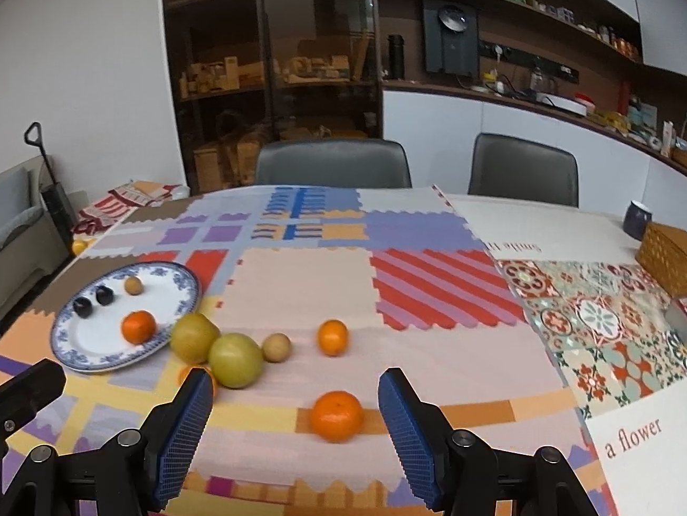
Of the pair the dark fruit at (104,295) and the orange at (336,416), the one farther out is the dark fruit.
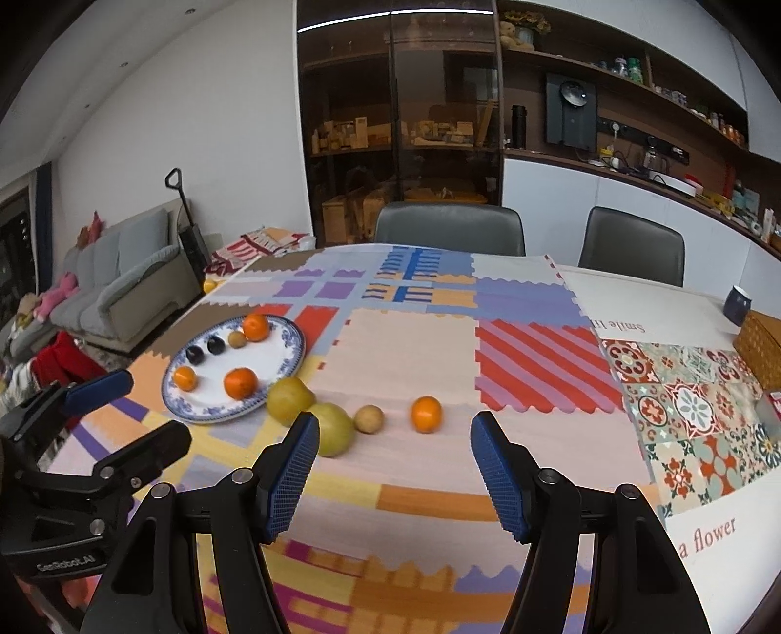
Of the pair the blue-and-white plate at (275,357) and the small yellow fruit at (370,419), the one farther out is the blue-and-white plate.
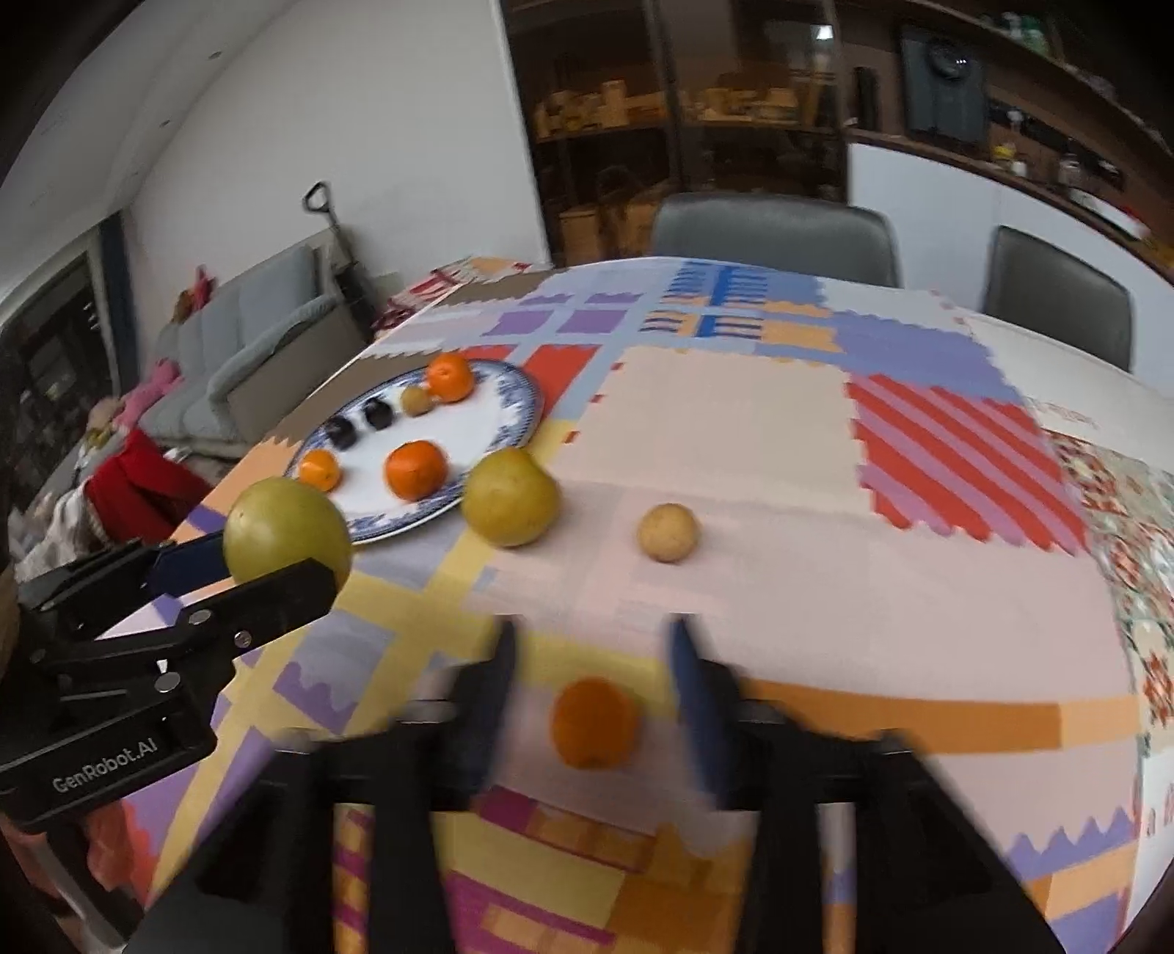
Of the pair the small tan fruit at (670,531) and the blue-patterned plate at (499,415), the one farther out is the blue-patterned plate.
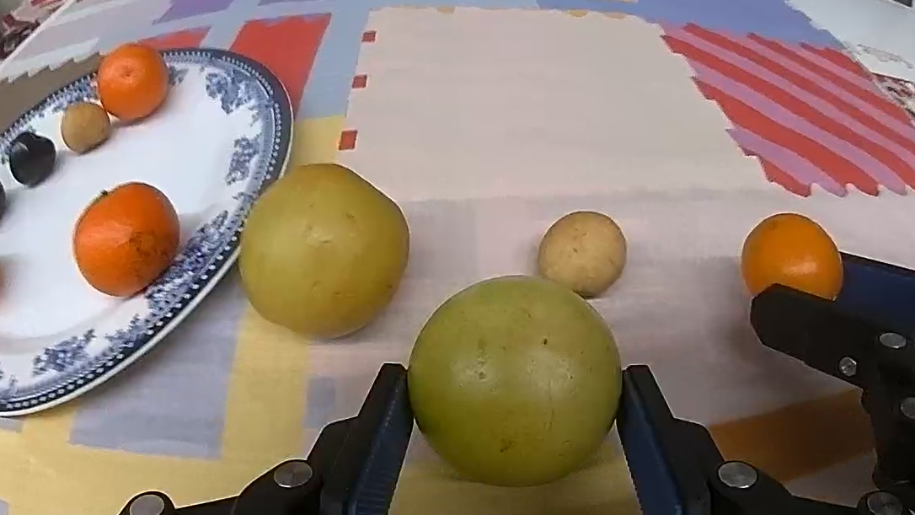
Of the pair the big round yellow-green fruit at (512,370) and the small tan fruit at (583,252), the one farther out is the small tan fruit.
